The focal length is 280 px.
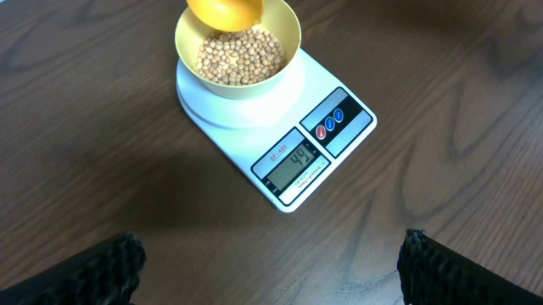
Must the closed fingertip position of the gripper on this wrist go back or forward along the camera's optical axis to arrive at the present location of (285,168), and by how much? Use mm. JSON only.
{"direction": "forward", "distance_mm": 189}

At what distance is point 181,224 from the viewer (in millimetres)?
281

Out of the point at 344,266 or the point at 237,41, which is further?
the point at 237,41

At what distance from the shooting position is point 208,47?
0.977 feet

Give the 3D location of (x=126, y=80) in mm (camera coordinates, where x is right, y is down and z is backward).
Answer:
(-180, -89, -336)

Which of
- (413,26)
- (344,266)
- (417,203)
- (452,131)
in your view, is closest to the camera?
(344,266)

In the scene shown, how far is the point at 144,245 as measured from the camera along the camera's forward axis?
0.273m

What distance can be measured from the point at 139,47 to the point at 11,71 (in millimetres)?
156

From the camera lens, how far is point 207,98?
27.9 centimetres

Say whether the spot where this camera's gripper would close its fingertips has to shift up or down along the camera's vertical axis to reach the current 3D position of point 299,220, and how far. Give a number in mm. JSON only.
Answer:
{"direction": "down", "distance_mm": 36}

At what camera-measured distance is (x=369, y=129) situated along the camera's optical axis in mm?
305

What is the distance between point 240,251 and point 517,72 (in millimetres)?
410

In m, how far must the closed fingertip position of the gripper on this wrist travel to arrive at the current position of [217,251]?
0.196

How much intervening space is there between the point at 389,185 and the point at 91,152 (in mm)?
332

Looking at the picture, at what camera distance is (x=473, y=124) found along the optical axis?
0.326m

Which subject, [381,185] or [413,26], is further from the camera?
[413,26]

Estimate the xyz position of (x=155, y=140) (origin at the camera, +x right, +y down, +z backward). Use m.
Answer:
(-0.133, -0.015, -0.311)

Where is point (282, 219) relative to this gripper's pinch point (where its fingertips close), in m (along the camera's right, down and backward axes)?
(0.011, 0.034, -0.189)

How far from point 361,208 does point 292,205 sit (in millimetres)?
75

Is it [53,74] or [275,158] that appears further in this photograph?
[53,74]

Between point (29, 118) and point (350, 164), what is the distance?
373mm

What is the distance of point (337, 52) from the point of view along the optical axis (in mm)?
356

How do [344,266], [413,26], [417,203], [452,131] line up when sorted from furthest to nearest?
[413,26], [452,131], [417,203], [344,266]

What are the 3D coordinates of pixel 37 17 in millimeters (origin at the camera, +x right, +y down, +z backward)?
(-316, -182, -366)

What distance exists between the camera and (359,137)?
301 millimetres

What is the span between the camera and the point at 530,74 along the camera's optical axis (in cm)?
35.1

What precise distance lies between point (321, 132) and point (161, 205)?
0.610ft
